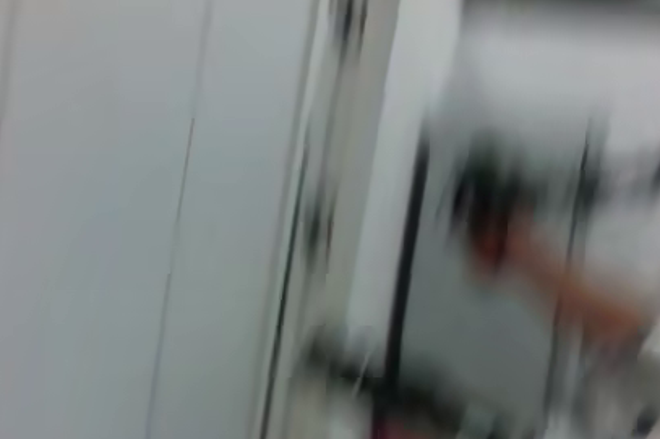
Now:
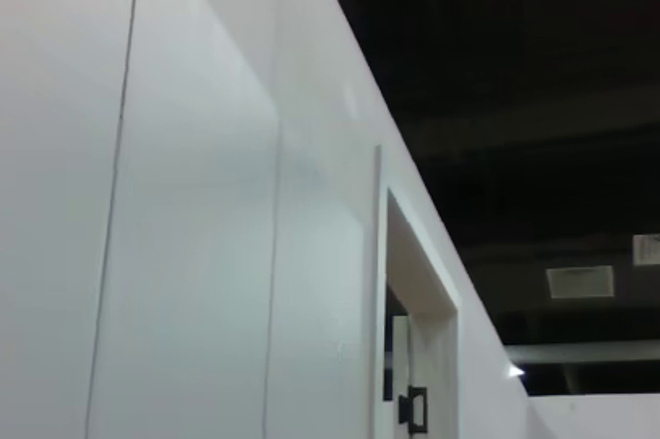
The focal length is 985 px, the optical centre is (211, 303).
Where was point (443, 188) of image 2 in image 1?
out of view
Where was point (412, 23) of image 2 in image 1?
out of view
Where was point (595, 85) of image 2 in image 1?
out of view
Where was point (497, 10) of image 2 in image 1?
out of view
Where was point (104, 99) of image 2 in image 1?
out of view
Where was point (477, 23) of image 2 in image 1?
out of view
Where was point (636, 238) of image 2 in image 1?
out of view
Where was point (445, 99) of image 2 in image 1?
out of view
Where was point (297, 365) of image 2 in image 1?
out of view
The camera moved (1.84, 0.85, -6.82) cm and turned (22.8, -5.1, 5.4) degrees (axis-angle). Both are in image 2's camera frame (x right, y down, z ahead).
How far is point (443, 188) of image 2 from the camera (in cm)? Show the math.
Match in image 1: out of view, so can't triangulate
Depth ≈ 518.9 cm
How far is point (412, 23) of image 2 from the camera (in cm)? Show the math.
Match in image 1: out of view, so can't triangulate
Depth ≈ 423.0 cm
